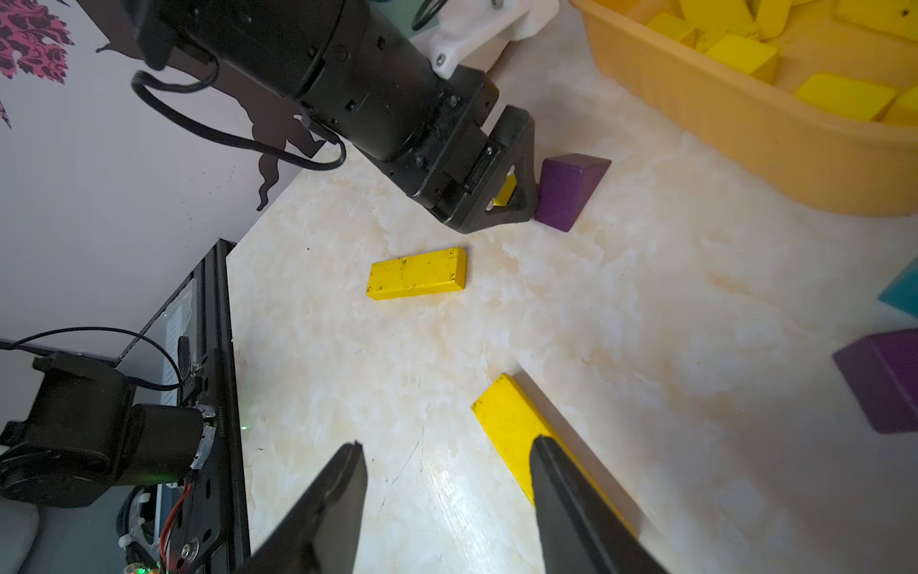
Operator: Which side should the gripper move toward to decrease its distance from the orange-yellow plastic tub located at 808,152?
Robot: Right
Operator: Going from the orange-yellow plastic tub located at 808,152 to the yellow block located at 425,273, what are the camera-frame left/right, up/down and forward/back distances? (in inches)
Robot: 6.6 in to the left, 1.8 in down, 4.8 in forward
